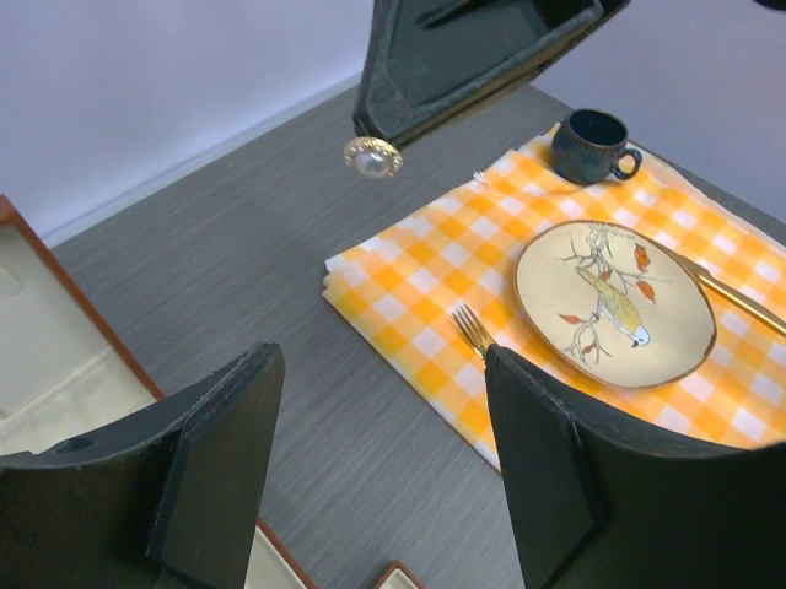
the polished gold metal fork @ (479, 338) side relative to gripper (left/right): Right.
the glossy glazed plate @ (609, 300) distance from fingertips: 0.41 m.
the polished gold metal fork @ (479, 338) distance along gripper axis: 0.18 m.
